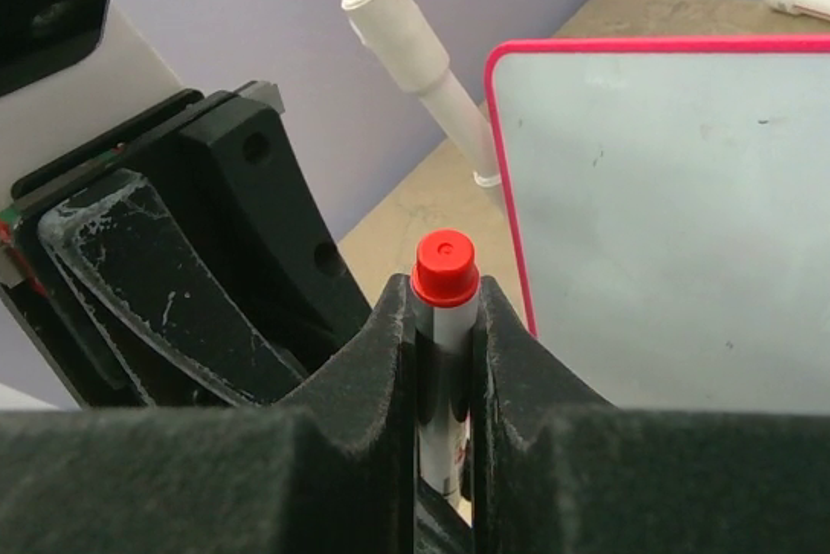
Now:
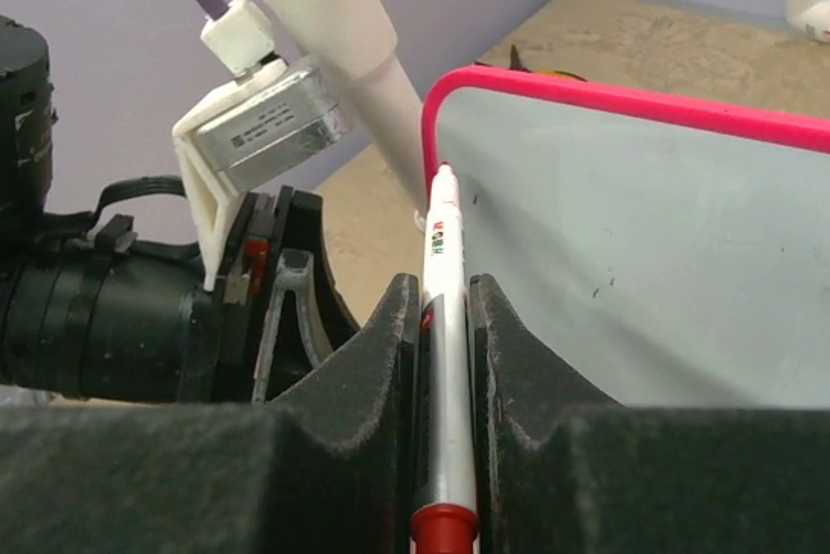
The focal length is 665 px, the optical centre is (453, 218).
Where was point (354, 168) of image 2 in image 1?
[438, 155]
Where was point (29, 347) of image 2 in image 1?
moved
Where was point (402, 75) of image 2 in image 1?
[455, 83]
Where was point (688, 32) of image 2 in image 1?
[698, 14]
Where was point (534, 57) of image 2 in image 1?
hidden
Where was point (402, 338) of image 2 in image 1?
on the gripper
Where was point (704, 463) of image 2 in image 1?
on the gripper
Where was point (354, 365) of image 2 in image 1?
on the gripper
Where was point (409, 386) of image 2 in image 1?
on the gripper
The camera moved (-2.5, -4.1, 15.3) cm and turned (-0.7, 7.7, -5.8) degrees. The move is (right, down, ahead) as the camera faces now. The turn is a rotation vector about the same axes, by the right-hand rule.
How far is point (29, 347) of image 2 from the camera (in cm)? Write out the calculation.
Same point in image 1: it moved, so can't triangulate
Depth: about 20.7 cm
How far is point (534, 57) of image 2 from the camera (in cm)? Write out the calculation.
Same point in image 1: hidden, so can't triangulate
Depth: about 69.6 cm
